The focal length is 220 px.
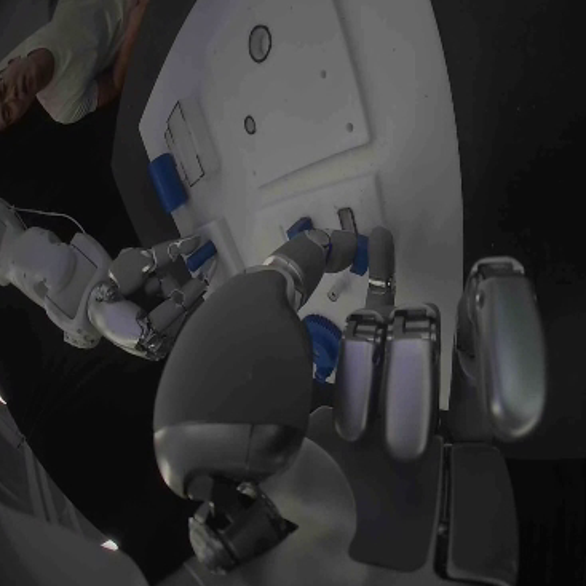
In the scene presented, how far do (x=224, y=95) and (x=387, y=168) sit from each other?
0.447 ft

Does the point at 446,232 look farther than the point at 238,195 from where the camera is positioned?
No

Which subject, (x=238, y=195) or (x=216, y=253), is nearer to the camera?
(x=238, y=195)

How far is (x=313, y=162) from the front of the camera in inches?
5.23

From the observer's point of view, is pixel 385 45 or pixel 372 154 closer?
pixel 385 45

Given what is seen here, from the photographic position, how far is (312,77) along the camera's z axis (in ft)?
0.341

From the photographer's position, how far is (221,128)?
0.175m

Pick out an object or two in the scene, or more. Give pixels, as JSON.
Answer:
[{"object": "small blue peg", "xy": [363, 251]}]

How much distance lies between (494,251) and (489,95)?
0.251 ft

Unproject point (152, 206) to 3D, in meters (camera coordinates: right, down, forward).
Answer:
(-0.288, -0.134, 0.382)

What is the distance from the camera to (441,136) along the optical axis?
0.282ft

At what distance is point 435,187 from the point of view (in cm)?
10.2

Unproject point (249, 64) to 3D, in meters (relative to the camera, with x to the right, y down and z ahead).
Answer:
(-0.036, -0.127, 0.121)

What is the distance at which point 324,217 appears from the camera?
151 millimetres

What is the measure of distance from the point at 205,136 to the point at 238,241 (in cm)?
9.7

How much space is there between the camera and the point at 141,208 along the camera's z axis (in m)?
0.435

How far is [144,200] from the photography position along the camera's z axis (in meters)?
0.399

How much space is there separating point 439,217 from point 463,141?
0.040 meters
